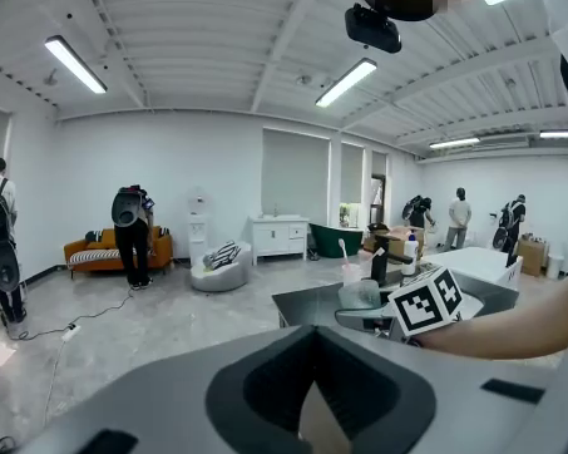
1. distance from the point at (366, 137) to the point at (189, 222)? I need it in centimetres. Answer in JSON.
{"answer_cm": 399.8}
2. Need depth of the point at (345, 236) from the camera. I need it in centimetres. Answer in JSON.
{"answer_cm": 339.8}
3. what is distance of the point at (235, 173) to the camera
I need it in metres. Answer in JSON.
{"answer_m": 3.346}
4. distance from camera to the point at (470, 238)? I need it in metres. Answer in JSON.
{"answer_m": 3.229}
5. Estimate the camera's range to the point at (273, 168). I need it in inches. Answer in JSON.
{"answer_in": 141.1}
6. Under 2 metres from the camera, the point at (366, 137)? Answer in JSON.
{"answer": false}
